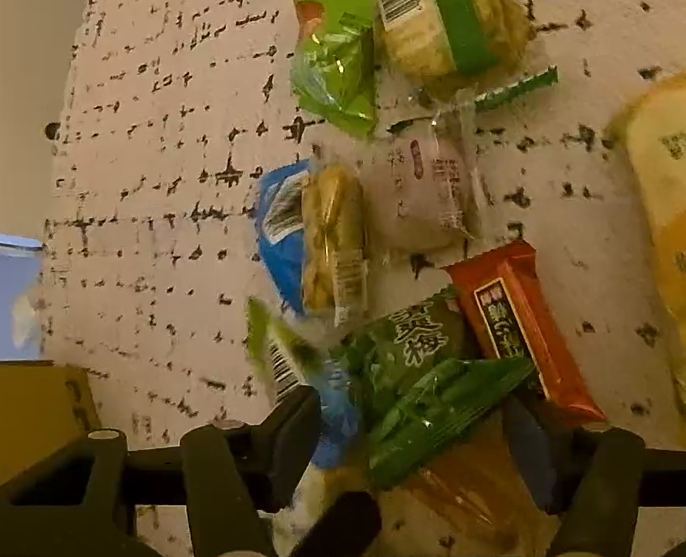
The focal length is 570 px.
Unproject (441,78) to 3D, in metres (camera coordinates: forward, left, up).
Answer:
(0.178, -0.031, 0.065)

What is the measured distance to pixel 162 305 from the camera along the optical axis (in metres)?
0.296

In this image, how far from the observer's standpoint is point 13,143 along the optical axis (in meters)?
1.132

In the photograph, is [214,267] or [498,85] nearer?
[498,85]

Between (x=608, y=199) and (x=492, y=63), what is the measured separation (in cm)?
5.6

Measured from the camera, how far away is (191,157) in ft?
0.923

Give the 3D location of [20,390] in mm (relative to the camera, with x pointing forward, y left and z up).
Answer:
(295, 190, -65)

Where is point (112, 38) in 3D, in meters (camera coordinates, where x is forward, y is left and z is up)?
(0.352, 0.163, 0.162)

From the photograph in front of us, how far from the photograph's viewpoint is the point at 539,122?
0.545 feet

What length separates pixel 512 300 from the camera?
0.145 m

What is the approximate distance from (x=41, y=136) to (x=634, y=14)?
4.376 ft

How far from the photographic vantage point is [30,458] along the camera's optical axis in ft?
0.918

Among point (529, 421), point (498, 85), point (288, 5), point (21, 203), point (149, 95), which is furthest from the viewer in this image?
point (21, 203)

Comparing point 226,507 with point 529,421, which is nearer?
point 226,507

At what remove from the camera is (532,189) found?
0.166 m

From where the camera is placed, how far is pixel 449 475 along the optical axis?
0.161 metres

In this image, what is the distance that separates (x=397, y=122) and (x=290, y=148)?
58mm

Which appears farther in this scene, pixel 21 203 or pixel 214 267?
pixel 21 203

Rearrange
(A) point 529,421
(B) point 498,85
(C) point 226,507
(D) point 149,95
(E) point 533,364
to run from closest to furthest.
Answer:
1. (C) point 226,507
2. (A) point 529,421
3. (E) point 533,364
4. (B) point 498,85
5. (D) point 149,95

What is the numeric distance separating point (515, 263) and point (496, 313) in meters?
0.015

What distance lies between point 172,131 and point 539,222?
0.209 m

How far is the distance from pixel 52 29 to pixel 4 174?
0.362m

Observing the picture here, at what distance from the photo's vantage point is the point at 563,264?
0.157m
